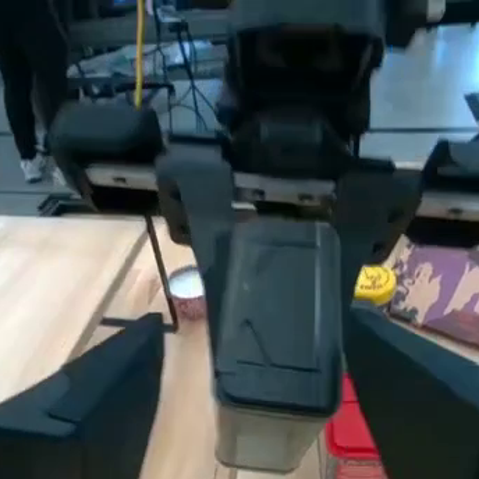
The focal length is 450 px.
| fingertip line-up move for the black lid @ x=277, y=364 | 0.4 cm right; 0.6 cm down |
| lens-to-black lid distance | 10.7 cm |
